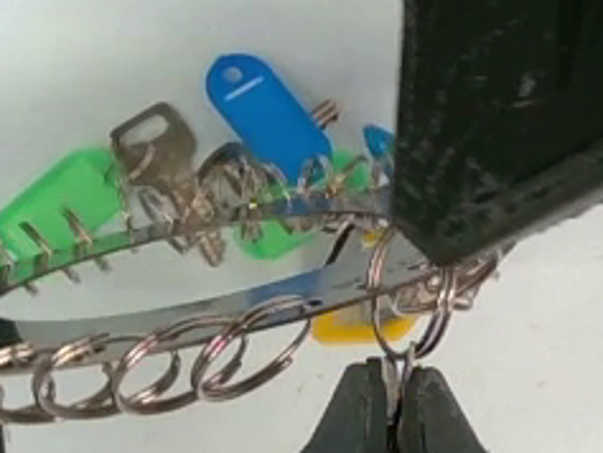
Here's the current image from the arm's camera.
Q1. If columns are counted from the image's right edge, is the green key tag at (80, 184)'s column number minus the blue tag at (278, 131)'s positive or negative?
A1. positive

Q2. To blur out the green key tag at (80, 184) for privacy, which half of the image should I blur, left or right?
A2. left

